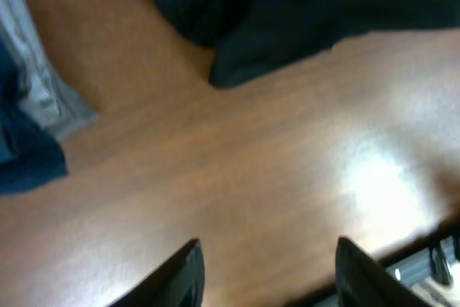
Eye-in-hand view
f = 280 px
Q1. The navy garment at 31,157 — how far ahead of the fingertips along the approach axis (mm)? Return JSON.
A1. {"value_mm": 129}

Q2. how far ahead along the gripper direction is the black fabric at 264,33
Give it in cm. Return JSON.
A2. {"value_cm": 24.2}

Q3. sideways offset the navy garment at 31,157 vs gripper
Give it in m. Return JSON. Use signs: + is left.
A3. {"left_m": 0.197}

